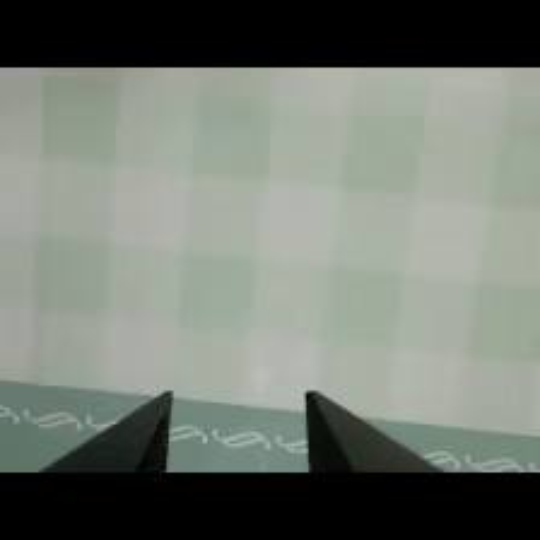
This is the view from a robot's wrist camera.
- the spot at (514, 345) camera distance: 307 millimeters
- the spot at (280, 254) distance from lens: 303 millimeters
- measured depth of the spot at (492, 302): 305 millimeters
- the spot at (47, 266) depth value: 303 millimeters
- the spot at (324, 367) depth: 309 millimeters
